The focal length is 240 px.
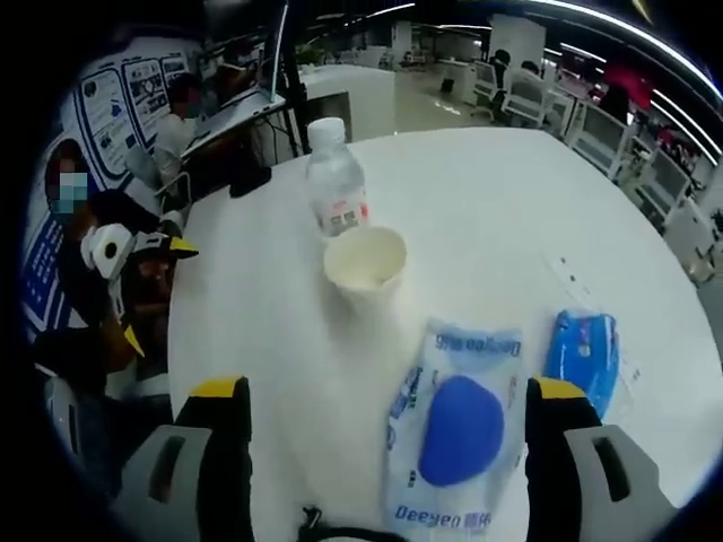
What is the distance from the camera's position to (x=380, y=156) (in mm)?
495

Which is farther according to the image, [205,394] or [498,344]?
[498,344]

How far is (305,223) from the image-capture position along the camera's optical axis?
372mm

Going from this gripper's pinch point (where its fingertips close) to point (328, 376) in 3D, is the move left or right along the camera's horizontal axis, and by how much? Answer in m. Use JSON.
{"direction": "left", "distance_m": 0.076}

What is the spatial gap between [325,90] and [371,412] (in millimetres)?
1948

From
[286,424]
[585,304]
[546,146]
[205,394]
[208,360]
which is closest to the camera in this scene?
[205,394]

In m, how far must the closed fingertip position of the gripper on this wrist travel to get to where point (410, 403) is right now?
0.11

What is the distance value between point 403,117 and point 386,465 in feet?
10.10

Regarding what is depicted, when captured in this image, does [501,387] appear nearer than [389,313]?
Yes

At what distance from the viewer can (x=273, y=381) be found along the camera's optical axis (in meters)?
0.23

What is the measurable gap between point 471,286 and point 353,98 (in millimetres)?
1834

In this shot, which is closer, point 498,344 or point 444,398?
point 444,398

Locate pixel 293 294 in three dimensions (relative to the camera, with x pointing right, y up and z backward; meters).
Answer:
(-0.124, -0.025, -0.298)

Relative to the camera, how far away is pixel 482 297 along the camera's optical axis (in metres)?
0.29

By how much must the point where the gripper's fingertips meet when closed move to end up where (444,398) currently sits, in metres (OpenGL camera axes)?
(0.046, -0.068, -0.085)

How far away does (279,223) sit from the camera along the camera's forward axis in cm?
37.4

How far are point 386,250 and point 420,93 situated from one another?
4.34 metres

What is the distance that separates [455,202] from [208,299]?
444 mm

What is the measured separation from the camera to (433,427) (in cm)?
19.5

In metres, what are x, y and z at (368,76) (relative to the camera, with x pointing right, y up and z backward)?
(-0.138, 1.507, -1.342)

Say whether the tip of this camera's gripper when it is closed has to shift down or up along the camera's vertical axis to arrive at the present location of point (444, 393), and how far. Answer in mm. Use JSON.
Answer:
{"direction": "down", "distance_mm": 64}

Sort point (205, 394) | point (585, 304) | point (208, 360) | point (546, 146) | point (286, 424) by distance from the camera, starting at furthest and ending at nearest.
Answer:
point (546, 146) → point (585, 304) → point (208, 360) → point (286, 424) → point (205, 394)

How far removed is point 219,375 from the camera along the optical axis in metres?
0.23

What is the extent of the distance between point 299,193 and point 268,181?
0.362 feet

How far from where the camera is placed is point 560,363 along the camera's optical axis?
0.21 meters

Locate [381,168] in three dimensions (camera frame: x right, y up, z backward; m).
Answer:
(-0.012, 0.221, -0.463)

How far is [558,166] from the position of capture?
545 mm
